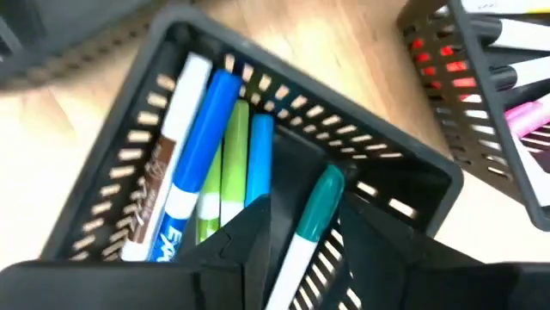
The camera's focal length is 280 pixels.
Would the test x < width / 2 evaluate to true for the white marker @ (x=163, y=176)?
yes
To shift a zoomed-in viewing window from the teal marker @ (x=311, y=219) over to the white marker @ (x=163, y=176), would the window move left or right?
left
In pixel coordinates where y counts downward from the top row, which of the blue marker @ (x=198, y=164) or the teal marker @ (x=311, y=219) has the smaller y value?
the blue marker
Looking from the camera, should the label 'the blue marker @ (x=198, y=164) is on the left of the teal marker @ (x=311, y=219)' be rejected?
no
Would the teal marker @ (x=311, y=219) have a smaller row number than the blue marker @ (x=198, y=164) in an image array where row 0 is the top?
no
